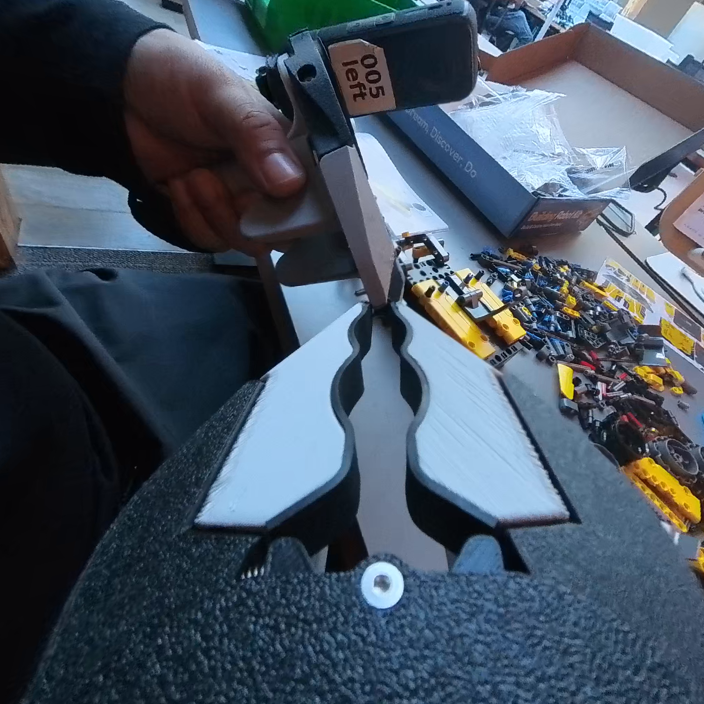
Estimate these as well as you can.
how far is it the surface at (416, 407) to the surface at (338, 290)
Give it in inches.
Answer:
My estimate is 7.8 inches.
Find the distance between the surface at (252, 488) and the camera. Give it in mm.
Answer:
Around 71 millimetres.
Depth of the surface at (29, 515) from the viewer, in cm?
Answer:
It's roughly 16.7 centimetres from the lens.
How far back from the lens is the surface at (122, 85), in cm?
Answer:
That's 19.1 centimetres.
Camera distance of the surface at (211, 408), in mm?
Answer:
Close to 297 millimetres.
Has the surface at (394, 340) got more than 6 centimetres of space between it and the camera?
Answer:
Yes
